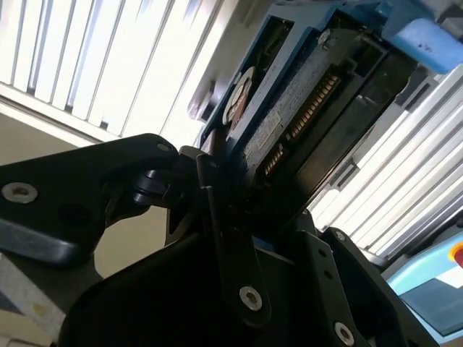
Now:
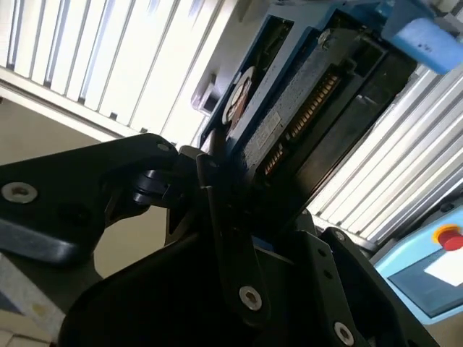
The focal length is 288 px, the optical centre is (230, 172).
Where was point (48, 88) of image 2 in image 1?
[32, 96]
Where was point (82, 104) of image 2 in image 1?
[70, 113]
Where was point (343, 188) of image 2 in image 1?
[352, 201]
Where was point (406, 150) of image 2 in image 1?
[420, 161]
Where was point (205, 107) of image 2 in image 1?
[202, 117]
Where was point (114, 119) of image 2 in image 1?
[105, 129]
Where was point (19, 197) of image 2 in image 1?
on the gripper
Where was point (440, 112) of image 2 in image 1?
[459, 121]
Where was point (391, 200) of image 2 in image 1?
[402, 214]
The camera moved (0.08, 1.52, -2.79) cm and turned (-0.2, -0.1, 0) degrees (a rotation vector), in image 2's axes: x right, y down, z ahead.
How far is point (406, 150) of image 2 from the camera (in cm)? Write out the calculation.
In image 1: (420, 161)
Lens distortion: small
Without the rotation = (420, 161) rotated by (0.2, 0.1, 0) degrees = (421, 160)
Disparity in x = 421 - 406 = 15 px
Pixels from centre = 421 - 230 = 191 px
Depth = (focal length * move right - pixels from centre * move ahead) / disparity = (288 * 0.08 - 191 * (-2.79)) / 15 = (23.04 - (-532.89)) / 15 = 555.93 / 15 = 37.1 cm
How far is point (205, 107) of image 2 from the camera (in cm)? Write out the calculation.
In image 1: (202, 117)
Lens distortion: small
Without the rotation = (202, 117) rotated by (0.2, 0.1, 0) degrees = (202, 116)
Disparity in y = 116 - 107 = 9 px, too small to triangulate
Estimated depth: about 32.9 cm
